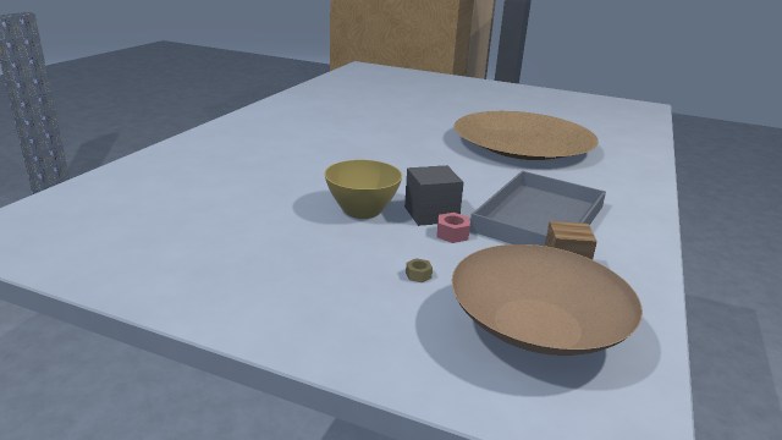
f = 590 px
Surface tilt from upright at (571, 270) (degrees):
46
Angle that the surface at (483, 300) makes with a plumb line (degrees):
55
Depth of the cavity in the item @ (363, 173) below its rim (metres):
0.047
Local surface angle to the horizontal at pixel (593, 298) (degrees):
37
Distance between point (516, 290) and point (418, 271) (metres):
0.103
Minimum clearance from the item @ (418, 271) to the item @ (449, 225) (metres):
0.075
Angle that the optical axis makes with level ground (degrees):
27
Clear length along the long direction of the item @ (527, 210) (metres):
0.174
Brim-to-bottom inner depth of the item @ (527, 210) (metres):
0.021
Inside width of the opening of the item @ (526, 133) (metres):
0.239
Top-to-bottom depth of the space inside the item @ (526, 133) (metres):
0.022
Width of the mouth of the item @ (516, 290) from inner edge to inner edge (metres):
0.170
